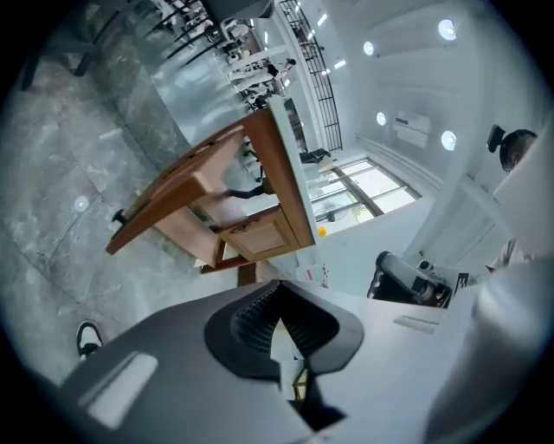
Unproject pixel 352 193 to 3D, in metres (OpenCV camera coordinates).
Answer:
(2.489, -0.859, 3.964)

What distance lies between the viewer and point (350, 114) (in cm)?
428.4

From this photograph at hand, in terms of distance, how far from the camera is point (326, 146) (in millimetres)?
5235

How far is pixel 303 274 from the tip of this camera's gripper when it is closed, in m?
2.218

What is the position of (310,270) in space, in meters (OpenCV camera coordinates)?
(0.553, 0.854, 2.102)

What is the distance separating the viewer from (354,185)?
13.450ft

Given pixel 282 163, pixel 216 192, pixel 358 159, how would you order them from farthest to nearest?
pixel 358 159, pixel 216 192, pixel 282 163

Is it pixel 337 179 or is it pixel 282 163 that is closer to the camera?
pixel 282 163

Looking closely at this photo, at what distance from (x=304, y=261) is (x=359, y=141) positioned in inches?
236.31

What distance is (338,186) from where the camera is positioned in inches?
174.56

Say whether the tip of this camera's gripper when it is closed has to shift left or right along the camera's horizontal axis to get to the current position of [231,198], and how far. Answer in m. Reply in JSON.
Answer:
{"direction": "left", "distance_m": 0.227}

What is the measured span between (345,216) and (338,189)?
1.244 m

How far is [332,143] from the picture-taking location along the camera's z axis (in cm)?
523.7

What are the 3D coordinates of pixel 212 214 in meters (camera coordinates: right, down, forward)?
(-0.240, -0.019, 0.453)

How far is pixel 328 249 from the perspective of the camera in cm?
292.5

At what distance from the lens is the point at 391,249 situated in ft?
7.543

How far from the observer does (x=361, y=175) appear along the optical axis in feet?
14.242

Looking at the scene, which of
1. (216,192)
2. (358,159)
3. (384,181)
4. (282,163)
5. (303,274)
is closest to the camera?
(282,163)

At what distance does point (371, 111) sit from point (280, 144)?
6685mm

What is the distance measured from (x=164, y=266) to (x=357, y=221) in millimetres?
3988

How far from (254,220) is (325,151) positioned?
71.44 inches

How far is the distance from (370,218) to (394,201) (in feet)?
3.528

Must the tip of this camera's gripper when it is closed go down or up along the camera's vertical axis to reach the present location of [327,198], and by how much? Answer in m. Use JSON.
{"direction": "up", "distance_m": 0.795}

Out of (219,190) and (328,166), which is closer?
(219,190)

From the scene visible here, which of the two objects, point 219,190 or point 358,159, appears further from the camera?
point 358,159

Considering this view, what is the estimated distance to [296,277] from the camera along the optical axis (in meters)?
2.119

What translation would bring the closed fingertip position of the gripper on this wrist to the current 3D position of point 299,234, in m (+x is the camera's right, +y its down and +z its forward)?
(0.084, 0.008, 0.423)
